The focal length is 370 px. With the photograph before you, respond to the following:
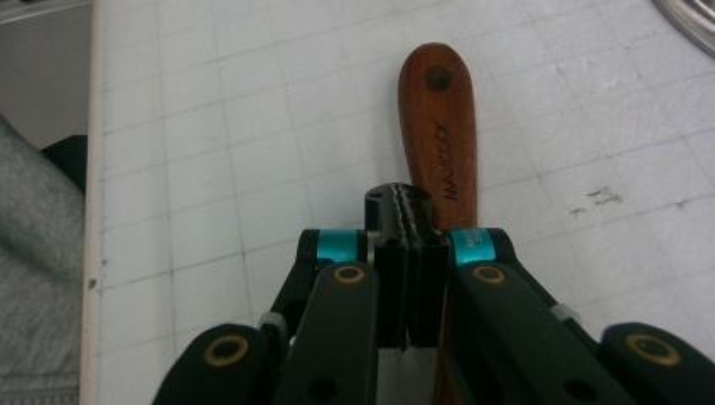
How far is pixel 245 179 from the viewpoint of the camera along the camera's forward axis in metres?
0.123

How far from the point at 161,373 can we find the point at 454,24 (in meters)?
0.153

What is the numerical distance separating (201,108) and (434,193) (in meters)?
0.093

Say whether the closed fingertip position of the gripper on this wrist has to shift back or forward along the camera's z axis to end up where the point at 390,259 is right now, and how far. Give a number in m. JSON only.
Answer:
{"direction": "back", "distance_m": 0.040}

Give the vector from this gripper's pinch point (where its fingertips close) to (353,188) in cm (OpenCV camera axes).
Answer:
(-1.0, -1.1, 0.6)

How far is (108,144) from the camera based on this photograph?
134 mm

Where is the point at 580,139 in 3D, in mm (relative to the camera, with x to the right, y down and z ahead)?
(72, -20, 118)

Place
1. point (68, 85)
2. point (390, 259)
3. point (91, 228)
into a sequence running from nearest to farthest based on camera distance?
1. point (390, 259)
2. point (91, 228)
3. point (68, 85)

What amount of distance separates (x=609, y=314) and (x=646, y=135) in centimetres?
5.9

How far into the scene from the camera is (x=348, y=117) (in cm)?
12.8

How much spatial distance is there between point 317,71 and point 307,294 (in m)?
0.093

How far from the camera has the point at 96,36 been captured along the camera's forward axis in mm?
154

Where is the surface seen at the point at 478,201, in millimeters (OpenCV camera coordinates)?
(37, 0, 113)

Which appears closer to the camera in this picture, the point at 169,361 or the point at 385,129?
the point at 169,361

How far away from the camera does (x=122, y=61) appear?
0.147 m

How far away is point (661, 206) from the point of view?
108 mm

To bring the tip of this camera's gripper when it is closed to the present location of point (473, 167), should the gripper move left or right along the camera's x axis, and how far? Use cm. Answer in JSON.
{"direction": "right", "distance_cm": 2.4}

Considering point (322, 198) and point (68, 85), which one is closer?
point (322, 198)

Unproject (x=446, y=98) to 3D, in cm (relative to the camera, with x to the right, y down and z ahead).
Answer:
(2.7, -3.2, 11.3)

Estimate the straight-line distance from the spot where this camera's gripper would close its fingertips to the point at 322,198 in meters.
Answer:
0.022

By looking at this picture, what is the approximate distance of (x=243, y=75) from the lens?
13.9cm

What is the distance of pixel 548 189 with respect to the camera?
113 mm

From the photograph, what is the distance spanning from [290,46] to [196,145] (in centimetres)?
5.3

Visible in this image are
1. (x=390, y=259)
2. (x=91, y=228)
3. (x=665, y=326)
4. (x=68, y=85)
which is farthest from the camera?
(x=68, y=85)

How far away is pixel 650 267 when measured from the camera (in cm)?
10.3

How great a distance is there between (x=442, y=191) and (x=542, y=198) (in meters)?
0.039
